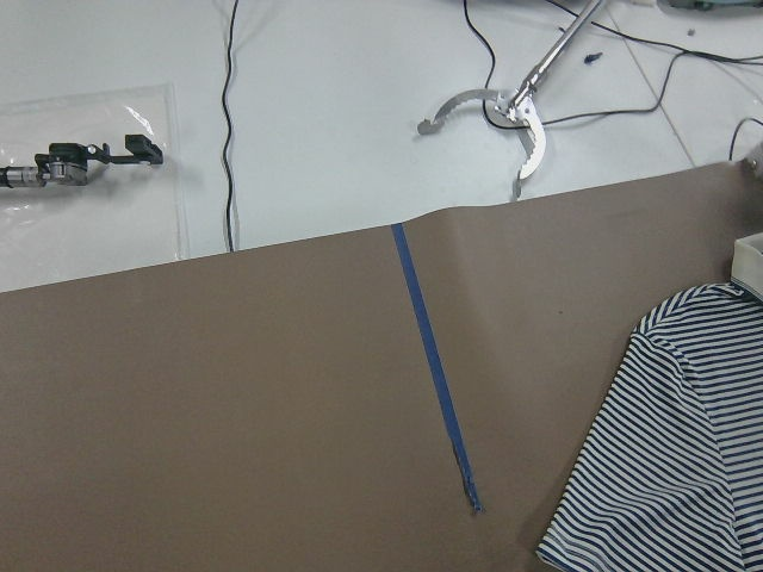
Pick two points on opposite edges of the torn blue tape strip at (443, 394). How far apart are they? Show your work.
Real size ≈ 25.0 cm
Edge pixels: (396, 225), (476, 510)
Size in the image = √((476 − 396)² + (510 − 225)²) = 296 px
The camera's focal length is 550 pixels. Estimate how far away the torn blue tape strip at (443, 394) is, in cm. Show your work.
Depth = focal length × real size ÷ size in the image = 550 × 25.0 ÷ 296 = 46.5 cm
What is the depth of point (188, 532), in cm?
40.1
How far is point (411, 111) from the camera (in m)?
0.698
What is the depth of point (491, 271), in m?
0.498
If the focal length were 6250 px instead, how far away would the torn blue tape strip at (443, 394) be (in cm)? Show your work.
Depth = focal length × real size ÷ size in the image = 6250 × 25.0 ÷ 296 = 527.9 cm
